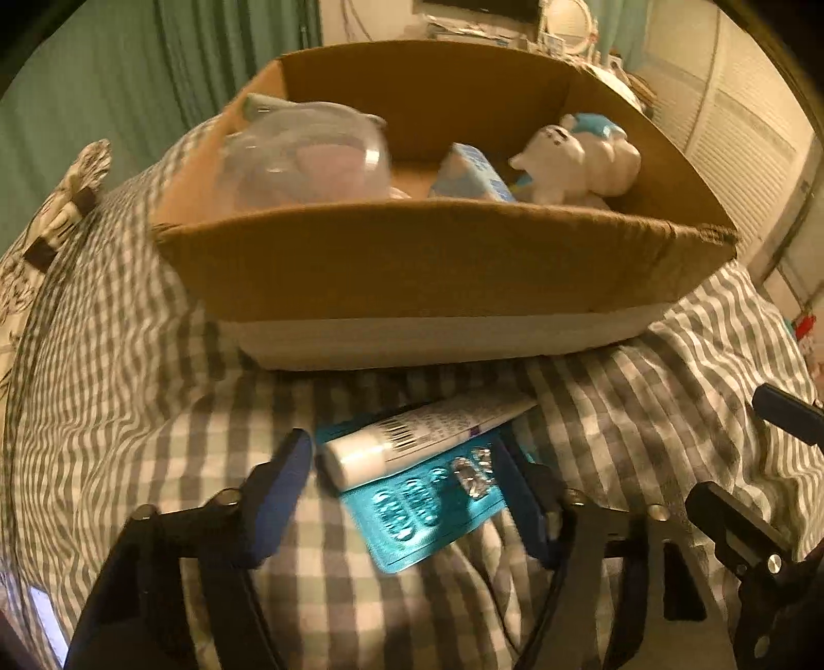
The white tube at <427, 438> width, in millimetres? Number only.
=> 20
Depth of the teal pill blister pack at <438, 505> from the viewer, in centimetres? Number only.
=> 11.6
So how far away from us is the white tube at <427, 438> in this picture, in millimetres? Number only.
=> 116
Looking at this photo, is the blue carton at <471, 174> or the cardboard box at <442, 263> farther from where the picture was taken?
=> blue carton
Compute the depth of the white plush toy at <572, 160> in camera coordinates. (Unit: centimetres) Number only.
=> 11.3
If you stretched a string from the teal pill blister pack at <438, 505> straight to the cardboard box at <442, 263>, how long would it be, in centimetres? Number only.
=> 9.4
